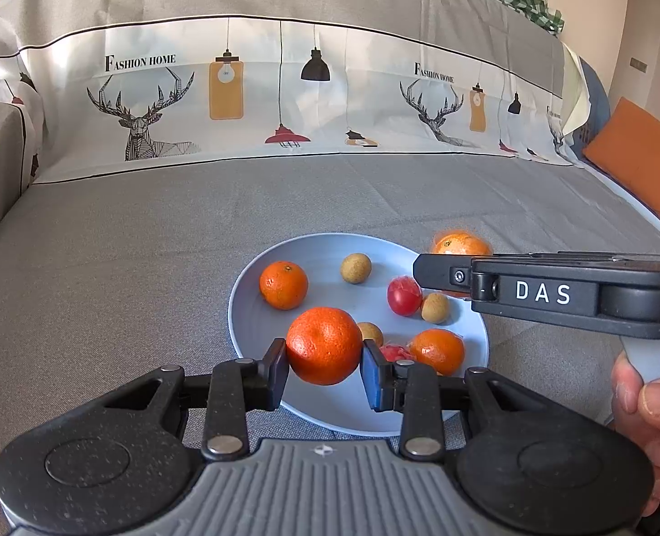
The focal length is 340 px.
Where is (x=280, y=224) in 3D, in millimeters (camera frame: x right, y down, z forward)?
(-54, -48, 369)

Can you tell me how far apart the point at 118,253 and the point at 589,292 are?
35.7 cm

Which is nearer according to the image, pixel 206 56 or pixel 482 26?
pixel 206 56

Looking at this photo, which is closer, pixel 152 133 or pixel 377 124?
pixel 152 133

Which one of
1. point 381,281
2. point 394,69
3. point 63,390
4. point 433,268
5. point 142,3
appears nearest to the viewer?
point 433,268

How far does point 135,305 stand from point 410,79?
2.250ft

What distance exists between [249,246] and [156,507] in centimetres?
30.3

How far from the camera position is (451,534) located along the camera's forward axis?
38mm

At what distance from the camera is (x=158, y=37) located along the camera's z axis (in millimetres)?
421

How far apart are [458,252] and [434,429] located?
0.127 meters

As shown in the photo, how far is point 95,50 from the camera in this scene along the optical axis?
0.373 metres

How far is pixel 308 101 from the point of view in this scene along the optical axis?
1.906 ft

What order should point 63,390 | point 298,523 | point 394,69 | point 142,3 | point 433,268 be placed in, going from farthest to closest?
point 394,69, point 142,3, point 63,390, point 433,268, point 298,523

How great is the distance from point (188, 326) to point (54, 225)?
0.242m

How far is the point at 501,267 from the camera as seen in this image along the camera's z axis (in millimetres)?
109

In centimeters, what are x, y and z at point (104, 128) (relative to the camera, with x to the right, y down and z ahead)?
(-38.4, -23.8, 44.7)

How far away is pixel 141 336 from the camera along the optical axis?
226mm

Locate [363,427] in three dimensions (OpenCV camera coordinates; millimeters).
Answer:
(21, 100, 194)

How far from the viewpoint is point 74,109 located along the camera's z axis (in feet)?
1.324

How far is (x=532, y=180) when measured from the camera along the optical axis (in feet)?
2.106

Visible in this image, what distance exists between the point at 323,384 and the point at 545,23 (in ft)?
4.393

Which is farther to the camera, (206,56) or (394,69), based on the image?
(394,69)

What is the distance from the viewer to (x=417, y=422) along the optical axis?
69 mm
